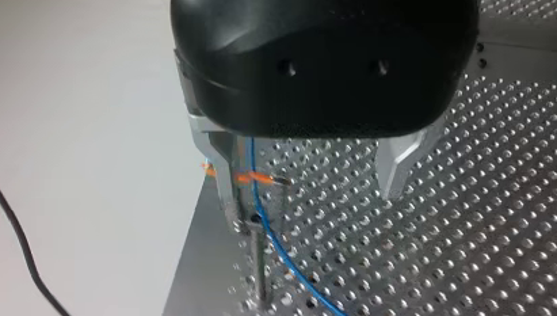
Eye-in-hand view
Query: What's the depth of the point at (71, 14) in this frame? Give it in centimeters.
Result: 60.8cm
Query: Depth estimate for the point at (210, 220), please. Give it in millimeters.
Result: 364mm
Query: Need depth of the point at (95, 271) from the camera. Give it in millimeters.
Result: 362mm
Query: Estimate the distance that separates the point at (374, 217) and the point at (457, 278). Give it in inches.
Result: 3.2in
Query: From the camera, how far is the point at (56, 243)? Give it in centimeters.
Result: 37.8cm
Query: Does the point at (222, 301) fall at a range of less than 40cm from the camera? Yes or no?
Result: yes
